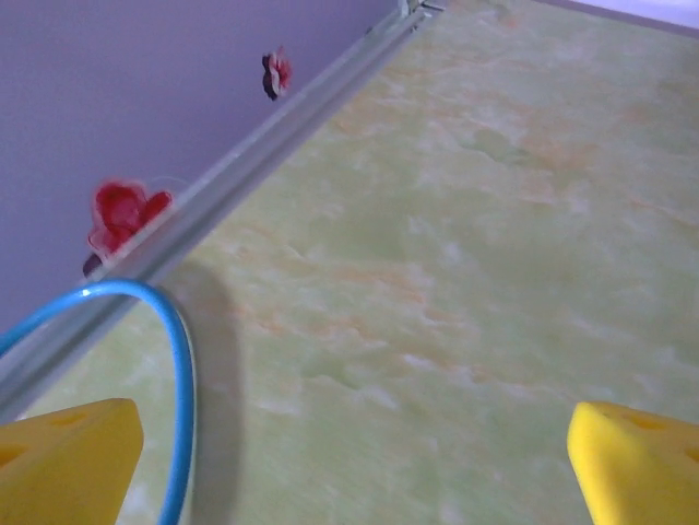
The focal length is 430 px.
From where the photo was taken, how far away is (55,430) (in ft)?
0.246

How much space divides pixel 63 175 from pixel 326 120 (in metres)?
0.175

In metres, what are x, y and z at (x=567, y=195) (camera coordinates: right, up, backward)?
(0.137, 0.042, -0.268)

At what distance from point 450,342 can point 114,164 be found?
0.777 ft

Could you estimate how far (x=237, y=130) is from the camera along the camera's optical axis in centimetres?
35.8

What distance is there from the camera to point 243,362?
0.704ft

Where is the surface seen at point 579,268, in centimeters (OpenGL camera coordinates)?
(12.8, -0.4, -23.7)

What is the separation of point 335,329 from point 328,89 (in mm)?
229

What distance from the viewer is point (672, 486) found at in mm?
65

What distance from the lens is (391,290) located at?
234 mm

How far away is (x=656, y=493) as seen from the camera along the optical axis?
0.069 m

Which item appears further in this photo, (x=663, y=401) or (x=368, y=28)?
(x=368, y=28)

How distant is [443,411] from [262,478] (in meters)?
0.086

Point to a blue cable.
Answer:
[180, 383]

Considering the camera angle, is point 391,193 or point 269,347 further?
point 391,193

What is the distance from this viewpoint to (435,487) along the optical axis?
179 millimetres

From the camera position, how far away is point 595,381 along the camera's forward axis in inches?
7.93
